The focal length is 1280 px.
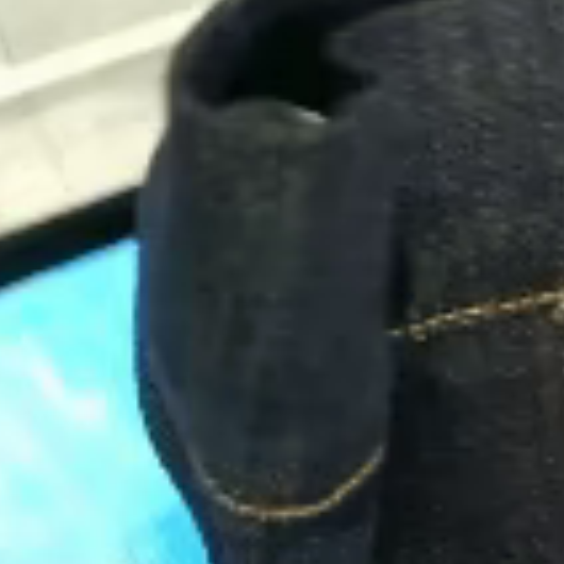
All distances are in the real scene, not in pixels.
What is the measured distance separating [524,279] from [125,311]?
0.269ft

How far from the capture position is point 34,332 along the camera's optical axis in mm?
186

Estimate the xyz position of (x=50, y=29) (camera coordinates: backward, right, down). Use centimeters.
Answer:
(-19.1, -3.3, -3.6)

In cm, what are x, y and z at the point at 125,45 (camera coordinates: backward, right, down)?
(-19.4, -2.3, -3.5)

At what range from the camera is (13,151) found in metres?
0.187

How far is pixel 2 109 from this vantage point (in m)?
0.187

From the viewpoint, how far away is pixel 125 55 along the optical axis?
0.636 ft

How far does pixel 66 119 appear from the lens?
0.624 ft

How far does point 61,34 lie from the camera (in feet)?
0.627

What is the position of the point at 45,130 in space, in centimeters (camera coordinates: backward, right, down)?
(-18.9, -3.4, -2.2)

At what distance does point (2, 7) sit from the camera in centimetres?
18.8

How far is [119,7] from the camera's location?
194mm

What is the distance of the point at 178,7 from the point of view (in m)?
0.197
